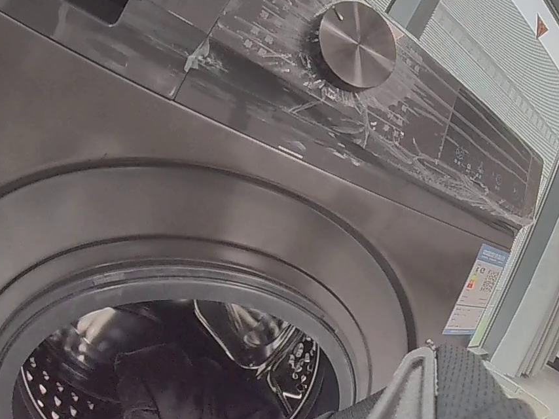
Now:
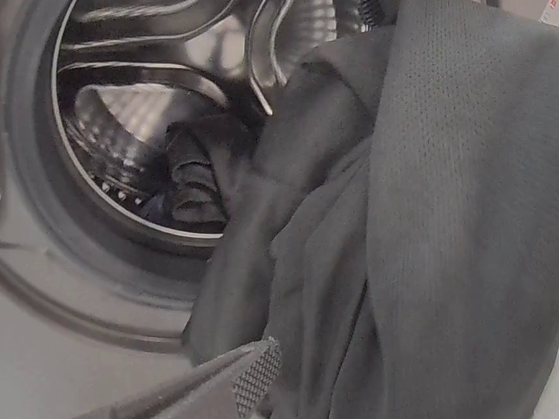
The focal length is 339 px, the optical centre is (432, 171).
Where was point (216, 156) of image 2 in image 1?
[162, 400]
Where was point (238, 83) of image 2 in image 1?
[185, 311]
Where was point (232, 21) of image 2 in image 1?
hidden
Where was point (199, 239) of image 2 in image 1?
out of view
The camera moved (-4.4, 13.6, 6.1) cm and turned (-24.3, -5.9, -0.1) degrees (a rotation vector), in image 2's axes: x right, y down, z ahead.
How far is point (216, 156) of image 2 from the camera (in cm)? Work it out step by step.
Same point in image 1: (162, 400)
Lens distortion: too large to triangulate
Depth by eye ≈ 32.1 cm
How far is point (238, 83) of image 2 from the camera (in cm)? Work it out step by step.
Same point in image 1: (185, 311)
Lens distortion: too large to triangulate
Depth by eye ≈ 43.1 cm
